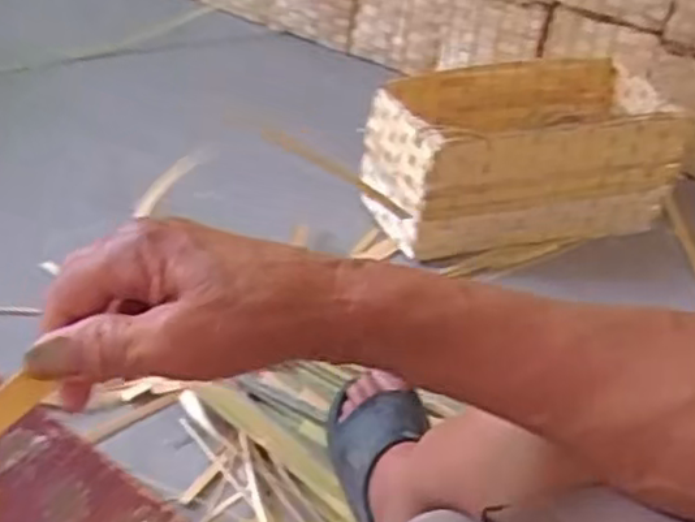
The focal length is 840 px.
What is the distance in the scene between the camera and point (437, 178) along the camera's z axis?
1.123 m

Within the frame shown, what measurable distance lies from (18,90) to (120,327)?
50.76 inches

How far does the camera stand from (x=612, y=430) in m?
0.317

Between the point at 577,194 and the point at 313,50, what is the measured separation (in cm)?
68.8

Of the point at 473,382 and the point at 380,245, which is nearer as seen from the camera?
the point at 473,382

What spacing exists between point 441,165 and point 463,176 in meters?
0.040

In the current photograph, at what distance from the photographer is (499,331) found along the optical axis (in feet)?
1.055

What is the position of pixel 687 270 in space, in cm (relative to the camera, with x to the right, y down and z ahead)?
(54.5, 1.5, 136.6)

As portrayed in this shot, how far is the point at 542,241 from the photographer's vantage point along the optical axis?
126.3 cm

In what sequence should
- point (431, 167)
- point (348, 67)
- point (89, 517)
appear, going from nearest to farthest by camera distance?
point (89, 517) → point (431, 167) → point (348, 67)

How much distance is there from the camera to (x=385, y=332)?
322mm

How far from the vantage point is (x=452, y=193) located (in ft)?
3.765

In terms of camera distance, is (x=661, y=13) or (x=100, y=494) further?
(x=661, y=13)

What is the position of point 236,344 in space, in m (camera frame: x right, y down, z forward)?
(-0.042, 0.031, 0.315)

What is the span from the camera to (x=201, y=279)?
12.44 inches

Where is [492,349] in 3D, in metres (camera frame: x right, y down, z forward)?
(0.055, 0.033, 0.320)

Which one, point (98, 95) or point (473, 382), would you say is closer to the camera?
point (473, 382)

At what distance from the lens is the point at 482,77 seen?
4.231 feet

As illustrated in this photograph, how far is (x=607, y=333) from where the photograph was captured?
0.326m

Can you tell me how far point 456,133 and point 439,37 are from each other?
1.708 feet

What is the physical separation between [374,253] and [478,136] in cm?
25.2

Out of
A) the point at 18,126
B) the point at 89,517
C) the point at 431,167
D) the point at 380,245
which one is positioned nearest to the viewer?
the point at 89,517

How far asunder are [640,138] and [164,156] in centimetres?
82.4
